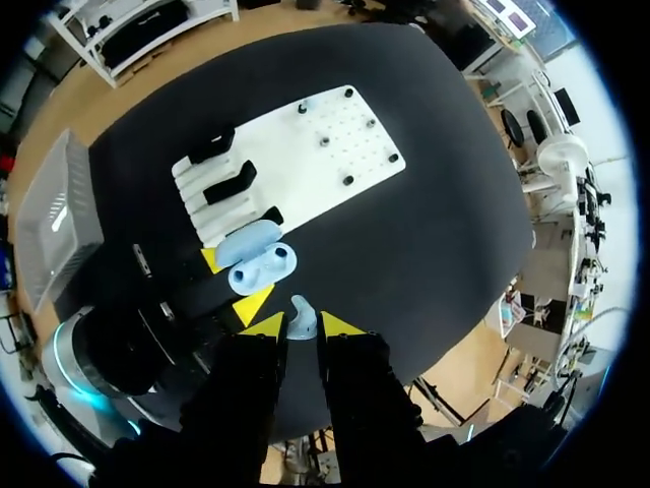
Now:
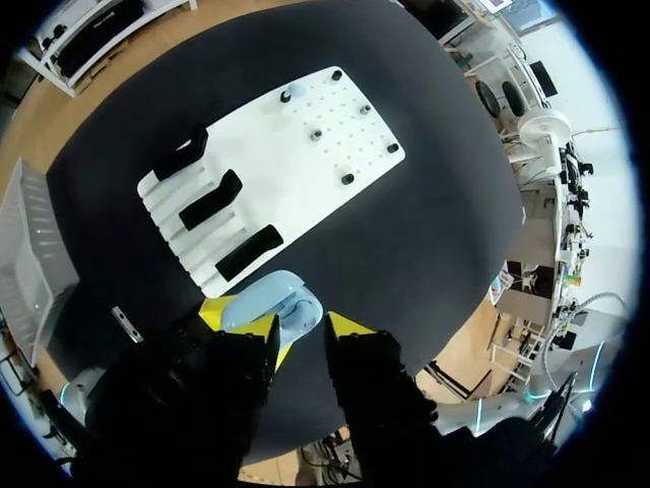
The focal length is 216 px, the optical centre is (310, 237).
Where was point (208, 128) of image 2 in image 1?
[236, 128]
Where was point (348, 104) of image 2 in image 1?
[357, 118]
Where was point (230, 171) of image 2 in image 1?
[248, 161]
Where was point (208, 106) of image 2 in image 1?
[238, 110]
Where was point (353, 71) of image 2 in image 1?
[365, 90]
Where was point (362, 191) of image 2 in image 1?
[361, 193]
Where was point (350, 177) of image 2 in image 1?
[351, 179]
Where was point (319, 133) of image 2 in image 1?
[327, 140]
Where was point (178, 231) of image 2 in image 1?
[200, 207]
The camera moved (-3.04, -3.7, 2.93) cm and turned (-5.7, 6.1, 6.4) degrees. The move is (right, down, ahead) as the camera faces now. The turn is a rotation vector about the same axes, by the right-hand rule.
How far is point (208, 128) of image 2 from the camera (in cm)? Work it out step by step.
Match in image 1: (236, 128)
Lens distortion: too large to triangulate
Estimated depth ≈ 19.5 cm
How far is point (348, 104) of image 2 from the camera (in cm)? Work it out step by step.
Match in image 1: (357, 118)
Lens distortion: too large to triangulate
Estimated depth ≈ 23.0 cm
